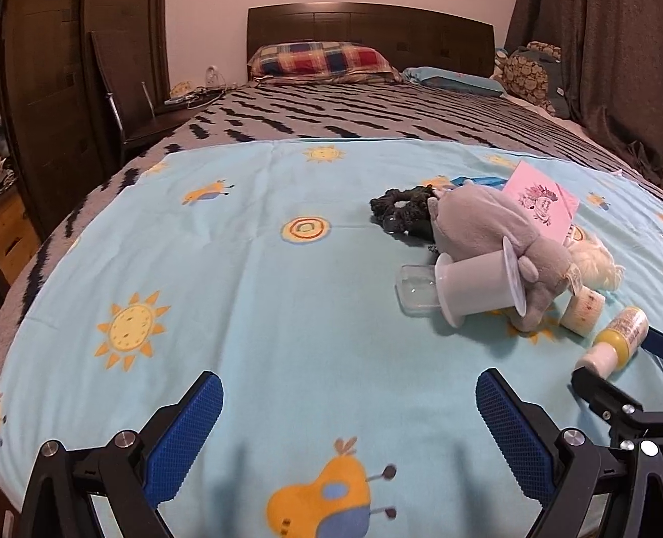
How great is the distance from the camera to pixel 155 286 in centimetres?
22.2

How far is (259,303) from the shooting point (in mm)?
204

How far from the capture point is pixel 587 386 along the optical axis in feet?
0.405

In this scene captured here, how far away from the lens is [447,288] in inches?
6.76

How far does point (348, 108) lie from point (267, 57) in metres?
0.750

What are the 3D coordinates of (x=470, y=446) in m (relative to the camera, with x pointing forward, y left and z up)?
(0.124, -0.068, -0.087)

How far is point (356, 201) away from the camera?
31.8 cm

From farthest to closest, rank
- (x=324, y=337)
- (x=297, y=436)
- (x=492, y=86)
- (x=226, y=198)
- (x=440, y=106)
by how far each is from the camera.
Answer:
1. (x=492, y=86)
2. (x=440, y=106)
3. (x=226, y=198)
4. (x=324, y=337)
5. (x=297, y=436)

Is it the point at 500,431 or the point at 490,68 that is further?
the point at 490,68

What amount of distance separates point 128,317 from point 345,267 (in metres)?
0.172

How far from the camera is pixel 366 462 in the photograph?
0.124m

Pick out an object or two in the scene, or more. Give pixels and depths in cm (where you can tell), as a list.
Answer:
- zebra-striped blanket (377,112): 71.6 cm
- dark wardrobe (48,87)
- dark scrunchie (402,208): 26.1 cm
- clear plastic lid (415,291)
- plaid pillow (321,62): 119.1 cm
- bottle (614,342): 12.9 cm

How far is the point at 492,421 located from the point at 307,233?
21.3 centimetres

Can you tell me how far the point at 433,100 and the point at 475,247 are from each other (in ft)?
3.190

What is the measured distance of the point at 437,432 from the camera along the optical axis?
0.434ft

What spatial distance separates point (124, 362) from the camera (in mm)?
167

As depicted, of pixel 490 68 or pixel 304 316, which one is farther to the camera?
pixel 490 68

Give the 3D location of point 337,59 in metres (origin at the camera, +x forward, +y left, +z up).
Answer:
(1.189, -0.012, 0.958)
